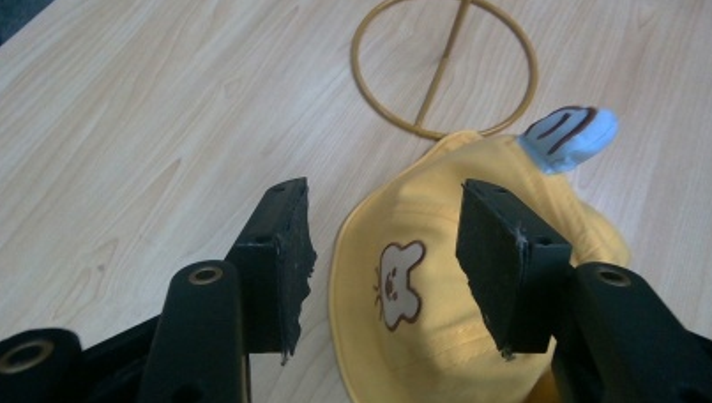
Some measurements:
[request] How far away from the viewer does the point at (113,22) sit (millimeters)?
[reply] Approximately 332 mm
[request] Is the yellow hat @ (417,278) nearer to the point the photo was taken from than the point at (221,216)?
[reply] Yes
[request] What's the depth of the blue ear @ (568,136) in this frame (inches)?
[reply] Approximately 6.4 in
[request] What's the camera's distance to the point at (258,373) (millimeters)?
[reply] Approximately 243 mm
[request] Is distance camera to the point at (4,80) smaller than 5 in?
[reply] No
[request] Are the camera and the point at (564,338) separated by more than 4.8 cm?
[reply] Yes
